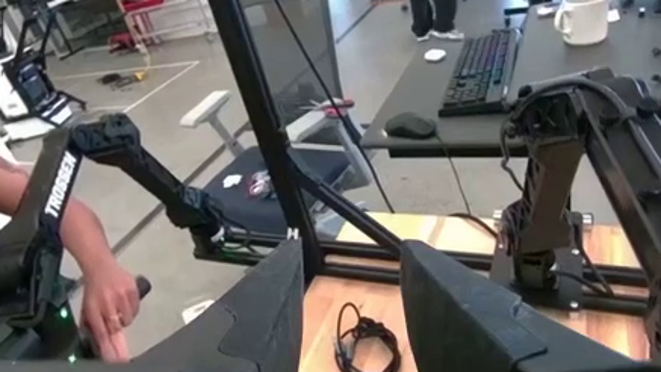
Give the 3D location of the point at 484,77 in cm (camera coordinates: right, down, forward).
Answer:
(37.0, -26.1, 118.2)

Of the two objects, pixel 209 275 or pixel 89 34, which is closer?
pixel 209 275

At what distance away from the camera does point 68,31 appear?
5856 millimetres

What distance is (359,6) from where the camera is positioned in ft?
16.608

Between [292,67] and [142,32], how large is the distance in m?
4.760

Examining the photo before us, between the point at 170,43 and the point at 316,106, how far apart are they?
490.5cm

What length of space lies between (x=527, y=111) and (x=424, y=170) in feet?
6.885

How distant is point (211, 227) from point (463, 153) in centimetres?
54.5

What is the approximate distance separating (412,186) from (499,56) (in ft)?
3.980

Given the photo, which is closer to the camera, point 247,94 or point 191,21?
point 247,94

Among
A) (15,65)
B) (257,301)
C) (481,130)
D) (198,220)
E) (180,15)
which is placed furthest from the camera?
(180,15)

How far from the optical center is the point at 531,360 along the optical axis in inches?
2.37

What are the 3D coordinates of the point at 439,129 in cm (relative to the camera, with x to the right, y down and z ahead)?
(24.1, -12.7, 109.5)

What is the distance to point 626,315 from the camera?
684mm

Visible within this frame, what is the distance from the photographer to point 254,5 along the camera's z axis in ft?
6.058

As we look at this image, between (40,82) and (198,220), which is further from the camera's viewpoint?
(40,82)

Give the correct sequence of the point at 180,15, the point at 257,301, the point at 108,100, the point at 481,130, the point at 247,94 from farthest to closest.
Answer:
the point at 180,15 > the point at 108,100 > the point at 481,130 > the point at 247,94 > the point at 257,301

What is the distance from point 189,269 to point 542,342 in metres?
2.414

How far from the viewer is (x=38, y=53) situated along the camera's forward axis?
4487mm

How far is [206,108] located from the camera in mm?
1871

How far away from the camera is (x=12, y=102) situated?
4.327 m

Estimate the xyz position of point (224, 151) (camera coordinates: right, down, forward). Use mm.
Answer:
(-735, -236, 3344)

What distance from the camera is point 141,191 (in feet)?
10.278
